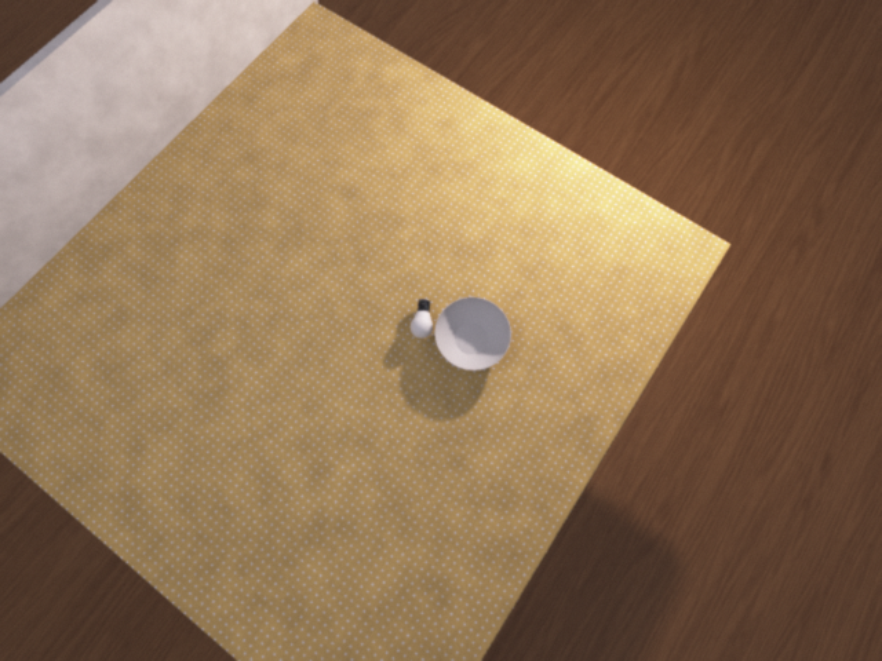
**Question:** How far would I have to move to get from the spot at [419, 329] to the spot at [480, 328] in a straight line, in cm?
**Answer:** 12.5 centimetres

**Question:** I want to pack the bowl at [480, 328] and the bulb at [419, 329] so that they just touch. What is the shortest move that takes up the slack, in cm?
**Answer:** 1.1 centimetres

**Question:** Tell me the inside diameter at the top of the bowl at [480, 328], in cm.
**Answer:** 14.2 centimetres

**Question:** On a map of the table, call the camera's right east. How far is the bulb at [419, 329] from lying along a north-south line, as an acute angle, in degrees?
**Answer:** 4°

